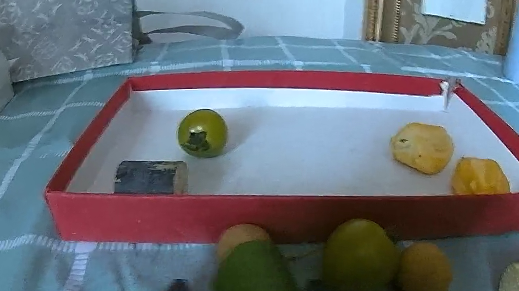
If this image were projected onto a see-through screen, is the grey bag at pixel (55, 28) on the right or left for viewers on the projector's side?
left
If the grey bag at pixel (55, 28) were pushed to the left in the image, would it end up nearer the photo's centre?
no
